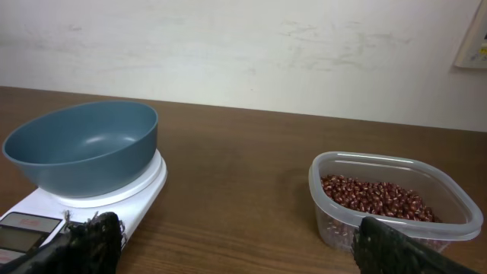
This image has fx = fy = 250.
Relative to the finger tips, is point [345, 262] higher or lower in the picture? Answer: Point [345, 262] is lower in the picture.
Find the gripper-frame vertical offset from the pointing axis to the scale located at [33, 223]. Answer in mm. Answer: It's 133 millimetres down in the gripper's frame.
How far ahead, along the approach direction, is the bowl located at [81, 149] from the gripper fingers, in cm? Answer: The bowl located at [81, 149] is 25.1 centimetres ahead.
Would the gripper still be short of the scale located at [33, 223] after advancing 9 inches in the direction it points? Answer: Nope.
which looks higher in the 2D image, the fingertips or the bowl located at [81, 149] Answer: The bowl located at [81, 149] is higher in the 2D image.
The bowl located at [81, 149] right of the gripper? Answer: Nope.
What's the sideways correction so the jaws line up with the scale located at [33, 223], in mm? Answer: Looks like 236 millimetres to the left.
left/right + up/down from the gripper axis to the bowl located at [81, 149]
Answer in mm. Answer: Move the gripper 240 millimetres to the left and 98 millimetres down.
